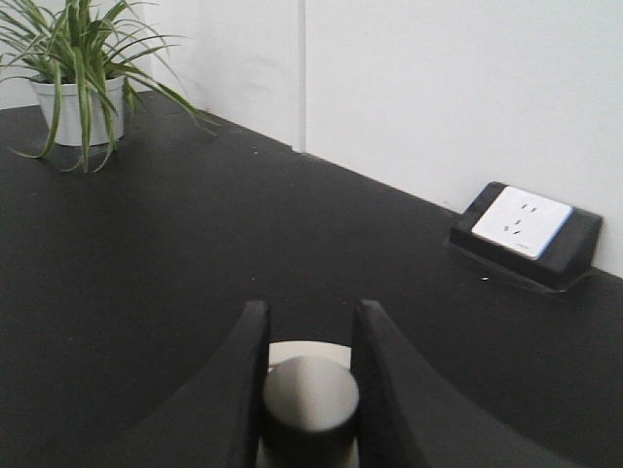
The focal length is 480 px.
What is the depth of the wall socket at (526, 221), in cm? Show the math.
Physical span ≈ 8.8 cm
Edges: (490, 206), (555, 234)
Span in the image = √((555 − 490)² + (234 − 206)²) = 71 px
Distance = focal length × physical span ÷ span in the image = 480 × 8.8 ÷ 71 = 59.5 cm
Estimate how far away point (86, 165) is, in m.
0.857
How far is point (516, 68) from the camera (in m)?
0.609
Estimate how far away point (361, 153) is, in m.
0.880
